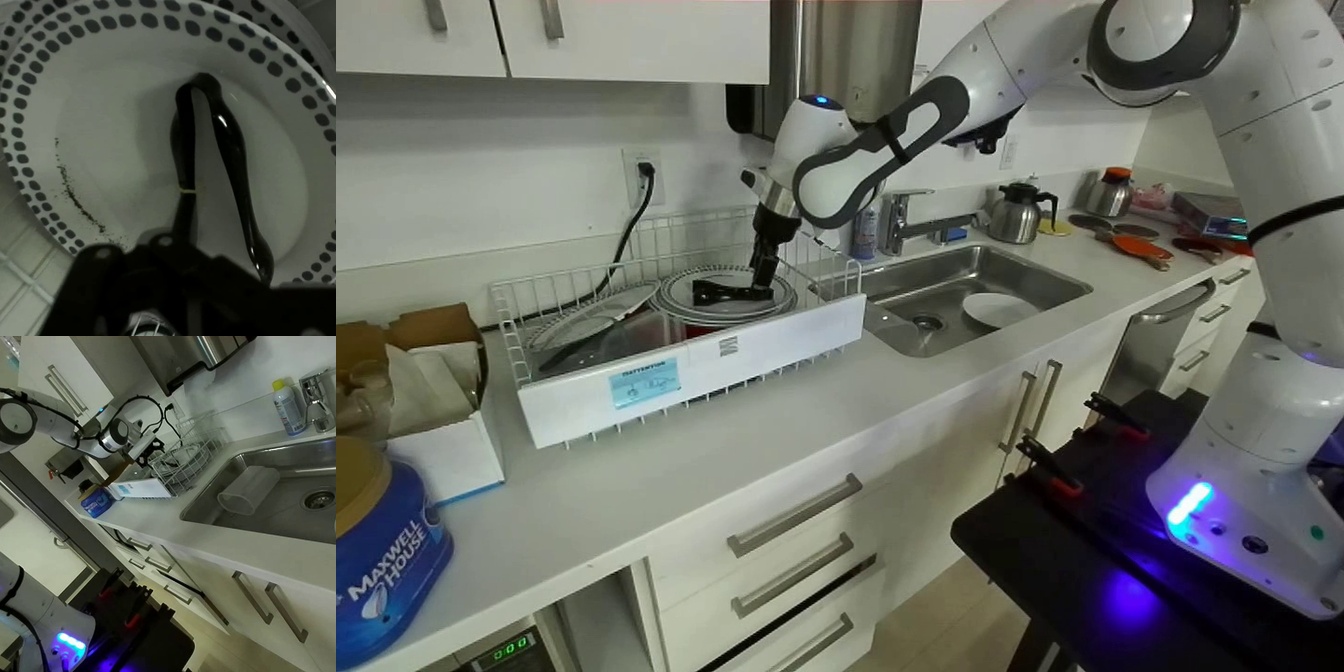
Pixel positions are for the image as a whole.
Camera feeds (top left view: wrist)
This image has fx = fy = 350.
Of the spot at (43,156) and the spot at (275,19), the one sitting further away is the spot at (43,156).
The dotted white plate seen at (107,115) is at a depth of 9.4 in.
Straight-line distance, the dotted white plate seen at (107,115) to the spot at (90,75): 1.1 in.
